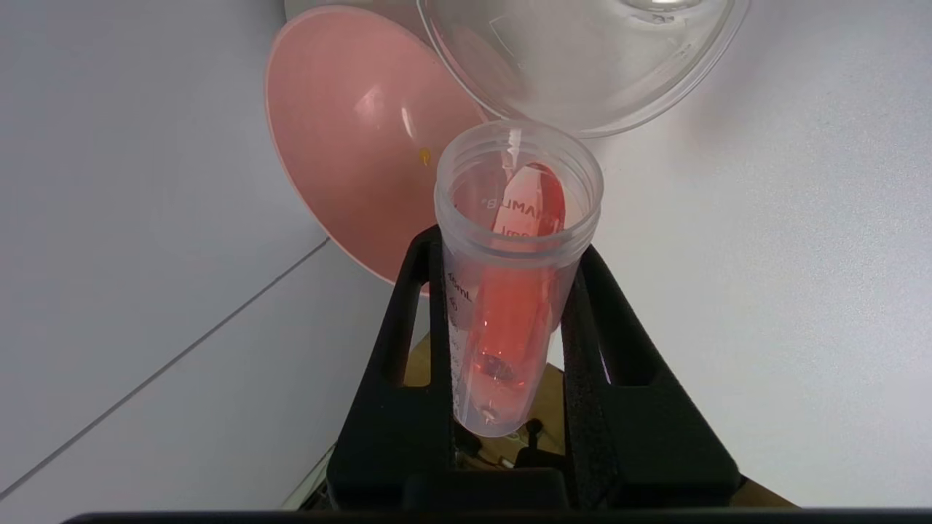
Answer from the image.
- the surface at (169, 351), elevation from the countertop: 16.5 centimetres
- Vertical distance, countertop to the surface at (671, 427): 17.4 centimetres
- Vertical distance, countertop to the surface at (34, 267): 19.3 centimetres
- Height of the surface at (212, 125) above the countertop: 7.4 centimetres
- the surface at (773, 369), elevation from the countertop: 0.0 centimetres
